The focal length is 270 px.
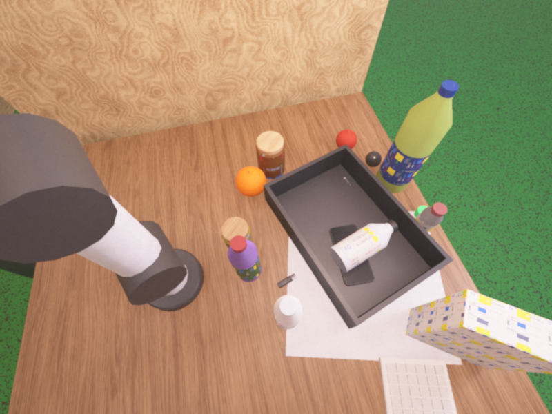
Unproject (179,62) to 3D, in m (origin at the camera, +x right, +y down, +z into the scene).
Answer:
(-0.262, -0.393, 0.734)

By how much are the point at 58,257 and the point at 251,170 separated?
472 millimetres

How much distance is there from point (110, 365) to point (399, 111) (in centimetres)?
231.4

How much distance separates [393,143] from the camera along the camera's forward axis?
0.647 meters

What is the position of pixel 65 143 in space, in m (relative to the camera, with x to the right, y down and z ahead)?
(-0.221, -0.067, 0.283)

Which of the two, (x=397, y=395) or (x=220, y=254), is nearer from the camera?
(x=397, y=395)

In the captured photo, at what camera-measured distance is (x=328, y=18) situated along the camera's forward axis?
72.6cm

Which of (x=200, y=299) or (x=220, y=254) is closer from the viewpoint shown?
(x=200, y=299)

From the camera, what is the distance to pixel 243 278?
0.618 meters

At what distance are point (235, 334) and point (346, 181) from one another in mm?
487

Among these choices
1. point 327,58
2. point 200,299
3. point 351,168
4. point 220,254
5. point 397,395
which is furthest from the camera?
point 327,58

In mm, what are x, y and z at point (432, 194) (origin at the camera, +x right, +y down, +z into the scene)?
(1026, -79, 1764)

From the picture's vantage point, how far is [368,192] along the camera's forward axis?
0.734 meters

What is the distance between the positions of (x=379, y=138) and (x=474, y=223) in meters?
1.253

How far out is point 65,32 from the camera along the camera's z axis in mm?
615

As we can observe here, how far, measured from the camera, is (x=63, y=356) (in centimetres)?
57.9

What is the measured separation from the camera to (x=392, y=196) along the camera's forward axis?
65.8 cm

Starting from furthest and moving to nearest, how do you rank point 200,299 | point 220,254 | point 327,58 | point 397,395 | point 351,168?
1. point 327,58
2. point 351,168
3. point 220,254
4. point 200,299
5. point 397,395

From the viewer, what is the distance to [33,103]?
2.414 feet

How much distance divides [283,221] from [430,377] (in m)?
0.435

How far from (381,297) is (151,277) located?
0.487m

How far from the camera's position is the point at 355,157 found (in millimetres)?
718

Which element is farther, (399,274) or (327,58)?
(327,58)
